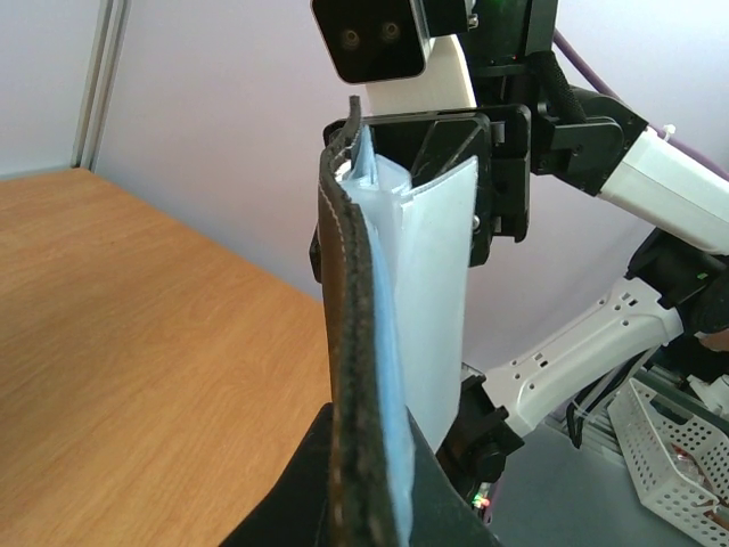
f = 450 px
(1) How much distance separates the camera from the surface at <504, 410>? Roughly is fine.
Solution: Approximately 18 in.
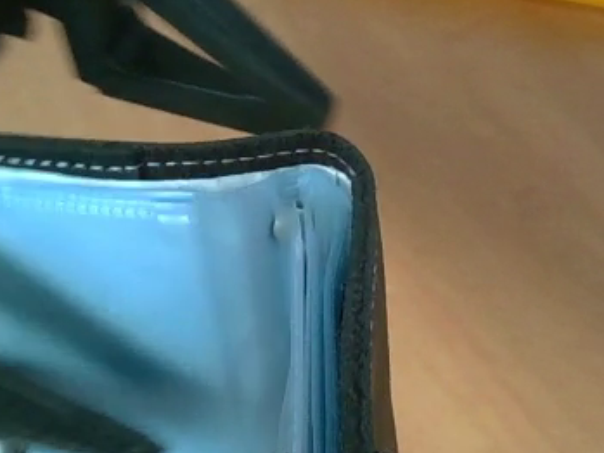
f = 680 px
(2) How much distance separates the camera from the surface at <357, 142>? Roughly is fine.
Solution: Approximately 18 in.
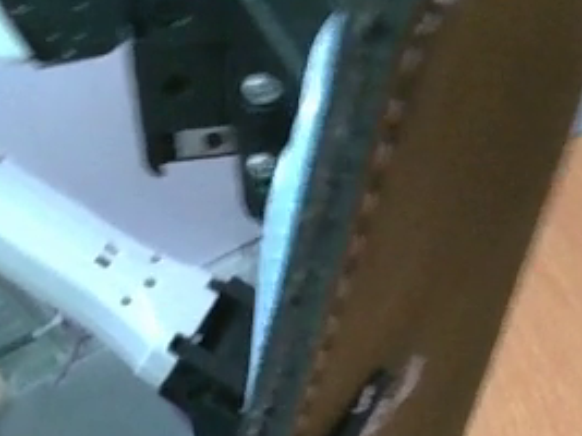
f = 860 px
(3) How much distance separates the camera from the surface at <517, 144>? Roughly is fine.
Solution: Approximately 4 in.
